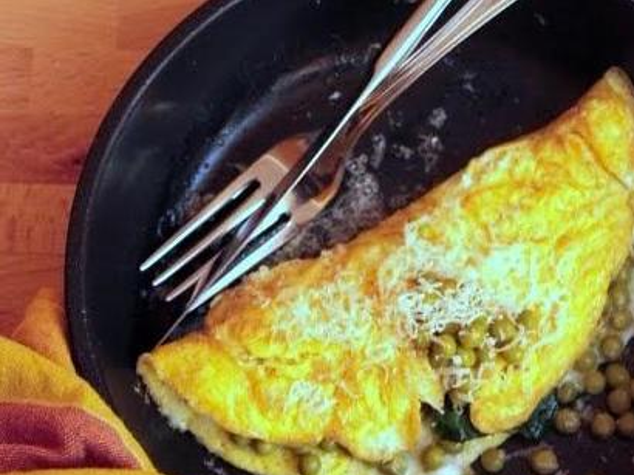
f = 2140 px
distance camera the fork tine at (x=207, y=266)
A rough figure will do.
Estimated at 67 centimetres.
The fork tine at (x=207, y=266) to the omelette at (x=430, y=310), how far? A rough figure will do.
I'd say 7 centimetres.
